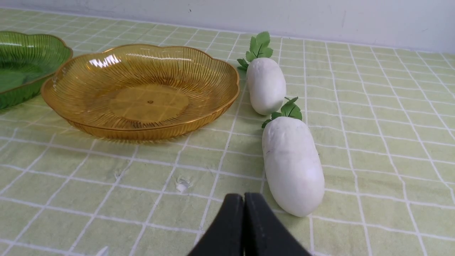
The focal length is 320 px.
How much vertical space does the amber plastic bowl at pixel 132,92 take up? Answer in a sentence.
As it sits, the amber plastic bowl at pixel 132,92 is 0.043 m tall.
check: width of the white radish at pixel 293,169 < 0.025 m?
No.
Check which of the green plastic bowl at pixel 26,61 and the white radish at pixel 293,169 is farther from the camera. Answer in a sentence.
Of the green plastic bowl at pixel 26,61 and the white radish at pixel 293,169, the more distant from the viewpoint is the green plastic bowl.
